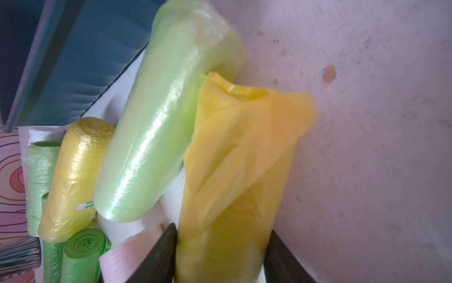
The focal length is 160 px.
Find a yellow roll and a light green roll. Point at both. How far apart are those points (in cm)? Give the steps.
Yellow roll: at (68, 212), depth ≈ 18.5 cm
Light green roll: at (193, 45), depth ≈ 7.2 cm
Offset in the image plane ≈ 20.3 cm
Depth offset = 18.5 - 7.2 = 11.3 cm
Straight-line distance = √(offset in the image plane² + depth offset²) = √(20.3² + 11.3²) = 23.2 cm
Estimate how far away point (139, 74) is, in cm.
9.2
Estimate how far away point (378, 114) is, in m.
0.072
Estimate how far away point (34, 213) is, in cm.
24.5
